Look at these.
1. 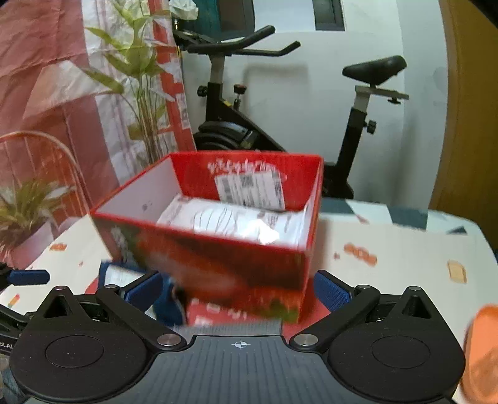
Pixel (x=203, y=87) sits 878 mm from the camera.
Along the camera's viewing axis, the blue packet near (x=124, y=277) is 282 mm out.
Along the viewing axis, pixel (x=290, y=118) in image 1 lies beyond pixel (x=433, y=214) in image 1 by 683 mm.
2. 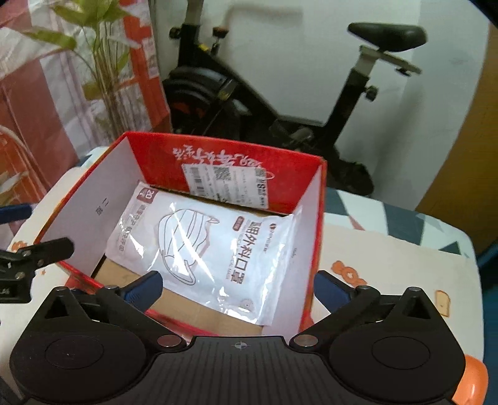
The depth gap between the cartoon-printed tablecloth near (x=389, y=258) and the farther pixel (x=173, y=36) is 309 mm.
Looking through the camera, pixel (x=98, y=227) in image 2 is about 303 mm away.
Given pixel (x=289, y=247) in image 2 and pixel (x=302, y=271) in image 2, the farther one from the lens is pixel (x=289, y=247) in image 2.
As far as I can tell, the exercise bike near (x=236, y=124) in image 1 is 926 mm from the camera.
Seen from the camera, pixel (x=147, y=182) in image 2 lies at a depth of 399 mm.
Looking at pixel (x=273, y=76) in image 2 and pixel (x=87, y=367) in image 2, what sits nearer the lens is pixel (x=87, y=367) in image 2.
